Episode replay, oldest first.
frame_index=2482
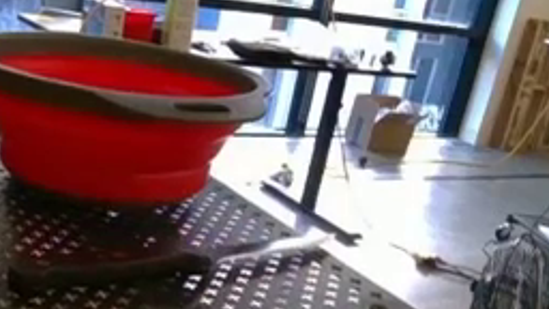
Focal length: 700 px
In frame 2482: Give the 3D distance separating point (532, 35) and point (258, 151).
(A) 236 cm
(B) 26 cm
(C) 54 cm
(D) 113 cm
A
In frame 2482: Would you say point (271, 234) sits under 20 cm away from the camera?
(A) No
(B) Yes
A
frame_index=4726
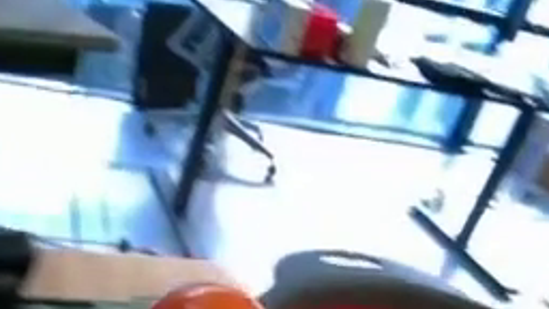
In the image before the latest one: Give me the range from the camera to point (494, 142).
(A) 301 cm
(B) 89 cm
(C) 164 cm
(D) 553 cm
D
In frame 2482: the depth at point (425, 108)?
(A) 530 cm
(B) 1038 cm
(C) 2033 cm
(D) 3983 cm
A
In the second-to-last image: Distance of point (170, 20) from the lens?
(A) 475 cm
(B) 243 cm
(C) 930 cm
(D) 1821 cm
B
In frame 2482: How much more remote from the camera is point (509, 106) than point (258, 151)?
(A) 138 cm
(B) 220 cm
A
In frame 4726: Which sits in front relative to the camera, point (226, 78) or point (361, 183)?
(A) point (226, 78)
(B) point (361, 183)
A
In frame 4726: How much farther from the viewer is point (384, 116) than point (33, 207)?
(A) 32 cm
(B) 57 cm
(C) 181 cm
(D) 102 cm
C
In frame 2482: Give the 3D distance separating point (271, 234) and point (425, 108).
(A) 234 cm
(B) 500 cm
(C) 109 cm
B
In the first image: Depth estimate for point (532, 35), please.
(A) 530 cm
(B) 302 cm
A
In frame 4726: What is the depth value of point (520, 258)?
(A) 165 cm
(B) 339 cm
B
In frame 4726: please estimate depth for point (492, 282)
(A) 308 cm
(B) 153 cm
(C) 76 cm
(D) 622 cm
A
